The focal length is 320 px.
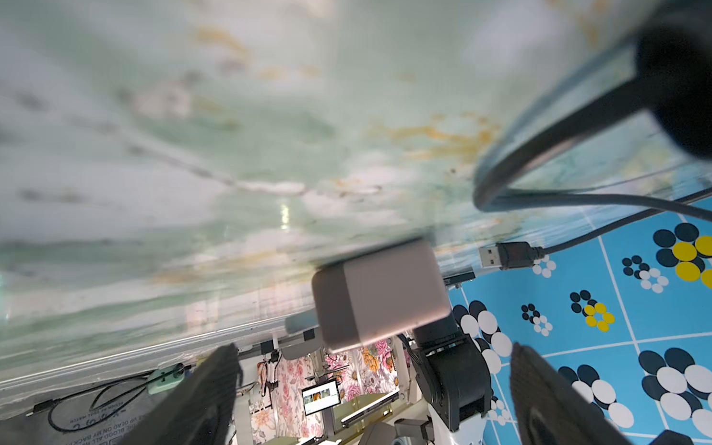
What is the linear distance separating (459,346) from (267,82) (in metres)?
0.463

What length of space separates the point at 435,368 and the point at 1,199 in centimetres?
43.6

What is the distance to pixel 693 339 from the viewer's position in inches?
20.45

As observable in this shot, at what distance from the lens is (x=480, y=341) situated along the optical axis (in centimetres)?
79.4

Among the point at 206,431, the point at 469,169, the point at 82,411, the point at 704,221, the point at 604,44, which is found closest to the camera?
the point at 604,44

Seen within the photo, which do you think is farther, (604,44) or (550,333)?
(550,333)

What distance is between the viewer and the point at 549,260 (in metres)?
0.669

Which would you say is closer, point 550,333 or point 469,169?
point 469,169

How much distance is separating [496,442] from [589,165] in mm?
874

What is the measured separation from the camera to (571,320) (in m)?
0.647

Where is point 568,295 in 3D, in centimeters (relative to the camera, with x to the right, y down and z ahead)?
(42.4, 13.3, 64.7)

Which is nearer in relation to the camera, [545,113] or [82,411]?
[545,113]

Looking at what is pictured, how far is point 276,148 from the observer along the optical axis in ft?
0.123

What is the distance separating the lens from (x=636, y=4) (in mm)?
29

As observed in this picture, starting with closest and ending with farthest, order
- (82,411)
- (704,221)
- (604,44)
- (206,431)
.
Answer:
1. (604,44)
2. (206,431)
3. (704,221)
4. (82,411)

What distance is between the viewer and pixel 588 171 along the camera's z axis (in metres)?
0.093

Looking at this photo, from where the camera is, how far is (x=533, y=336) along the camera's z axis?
70.4 cm

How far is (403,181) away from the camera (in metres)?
0.058

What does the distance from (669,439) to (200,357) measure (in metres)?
0.574

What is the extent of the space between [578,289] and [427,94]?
0.748 m

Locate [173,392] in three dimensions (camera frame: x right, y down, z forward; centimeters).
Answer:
(-4.3, 3.7, 8.3)

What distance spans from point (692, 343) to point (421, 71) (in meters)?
0.748

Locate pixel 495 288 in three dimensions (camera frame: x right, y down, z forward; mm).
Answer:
(326, 140, 759)
